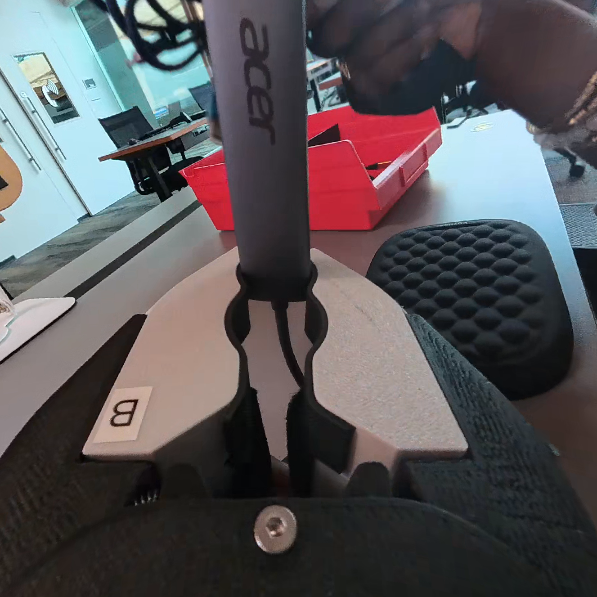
Input: Between the red bin at (338,184) and the long grey hub at (259,44), what's the distance?
Output: 0.314m
Input: Need depth of the long grey hub at (259,44) from the camera.
Output: 0.069m
Input: The red bin at (338,184) is how far from the camera?
Output: 0.371m
Input: I want to know how far the spot at (324,331) is from the camera.
Output: 0.092m
Input: Tell me whether the spot at (287,120) is closer to the camera than the spot at (102,270).
Output: yes
Input: Compare the depth of the spot at (127,10) and the spot at (31,525). Which is farther?
Output: the spot at (127,10)
Input: Give the depth of the spot at (8,30) relative to the camera.
Output: 3.880m
Input: Does the gap between the lens and the spot at (298,411) exceed 0.3m?
Output: no
